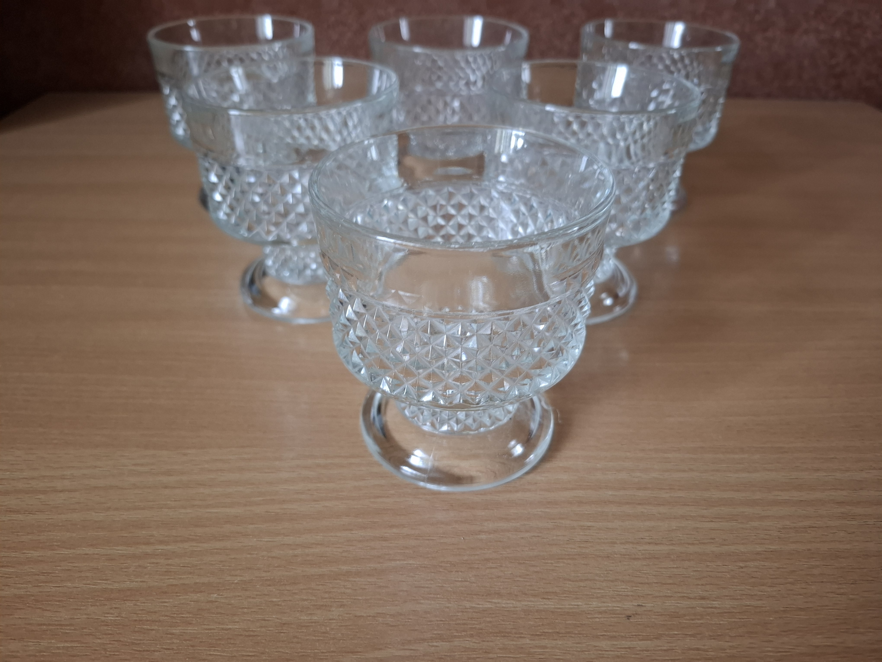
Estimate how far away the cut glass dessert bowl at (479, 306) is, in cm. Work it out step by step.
Edges: (461, 125), (461, 490)
Actual size ≈ 11.6 cm
Size in the image = 490 − 125 = 365 px
Focal length ≈ 590 px
Distance from the camera = focal length × actual size ÷ size in the image = 590 × 11.6 ÷ 365 = 18.8 cm
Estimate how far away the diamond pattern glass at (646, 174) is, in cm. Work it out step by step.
Edges: (590, 62), (590, 325)
Actual size ≈ 11.5 cm
Size in the image = 325 − 62 = 263 px
Distance from the camera = focal length × actual size ÷ size in the image = 590 × 11.5 ÷ 263 = 25.8 cm
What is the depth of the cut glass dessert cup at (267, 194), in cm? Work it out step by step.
Edges: (293, 59), (293, 323)
Actual size ≈ 11.4 cm
Size in the image = 323 − 59 = 264 px
Distance from the camera = focal length × actual size ÷ size in the image = 590 × 11.4 ÷ 264 = 25.5 cm
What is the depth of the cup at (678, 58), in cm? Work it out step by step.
Edges: (580, 49), (738, 49)
Actual size ≈ 9.0 cm
Size in the image = 738 − 580 = 158 px
Distance from the camera = focal length × actual size ÷ size in the image = 590 × 9.0 ÷ 158 = 33.6 cm
